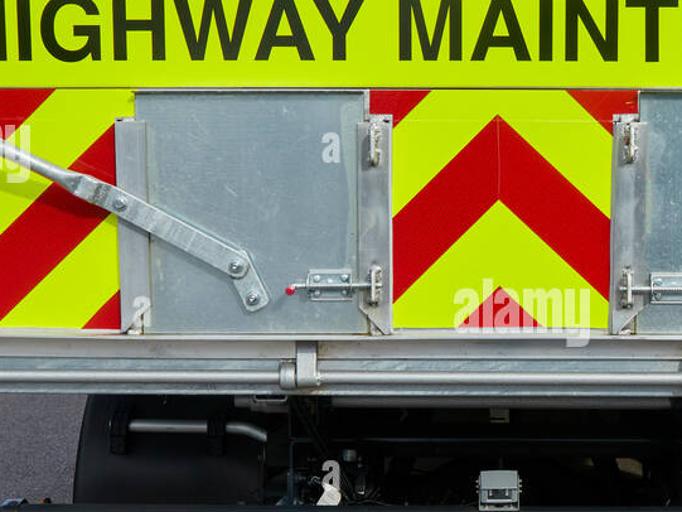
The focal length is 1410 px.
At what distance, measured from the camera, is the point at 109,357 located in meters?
3.11

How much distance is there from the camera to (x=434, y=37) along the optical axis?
296 cm

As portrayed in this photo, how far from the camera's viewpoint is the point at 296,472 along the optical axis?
11.8 ft

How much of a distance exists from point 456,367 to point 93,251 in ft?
2.66

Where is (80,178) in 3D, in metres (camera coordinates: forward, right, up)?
(3.03, -0.53, 0.16)

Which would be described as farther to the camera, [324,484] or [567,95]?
[324,484]

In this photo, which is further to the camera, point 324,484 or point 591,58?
point 324,484

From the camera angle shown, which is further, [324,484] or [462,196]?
[324,484]

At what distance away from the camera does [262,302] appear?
119 inches

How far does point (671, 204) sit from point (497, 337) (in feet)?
1.51

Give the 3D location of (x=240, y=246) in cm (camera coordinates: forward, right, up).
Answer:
(304, -21, 2)

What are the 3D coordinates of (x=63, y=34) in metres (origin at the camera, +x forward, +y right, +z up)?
(3.07, -0.57, 0.45)

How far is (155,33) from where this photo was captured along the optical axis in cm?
304

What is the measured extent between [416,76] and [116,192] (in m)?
0.67

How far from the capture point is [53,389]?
309cm

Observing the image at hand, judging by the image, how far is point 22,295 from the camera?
123 inches

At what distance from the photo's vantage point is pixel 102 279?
122 inches

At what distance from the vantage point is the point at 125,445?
3664mm

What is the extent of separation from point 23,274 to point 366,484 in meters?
1.10

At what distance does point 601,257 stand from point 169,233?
91 centimetres

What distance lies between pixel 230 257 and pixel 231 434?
0.77 metres
